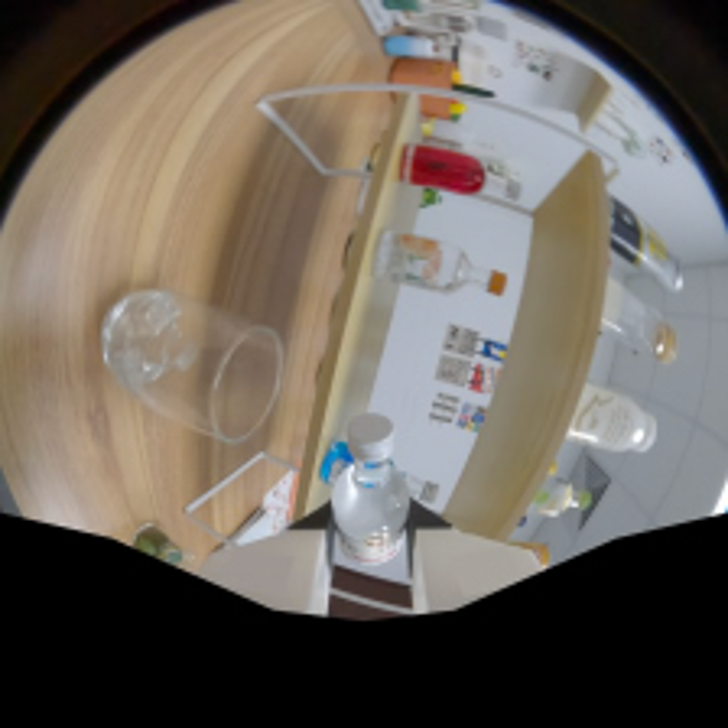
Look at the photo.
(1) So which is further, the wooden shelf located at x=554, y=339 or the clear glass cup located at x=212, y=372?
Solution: The wooden shelf.
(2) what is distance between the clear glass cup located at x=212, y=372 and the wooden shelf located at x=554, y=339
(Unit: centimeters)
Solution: 24.3cm.
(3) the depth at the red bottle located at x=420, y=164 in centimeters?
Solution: 17.4cm.
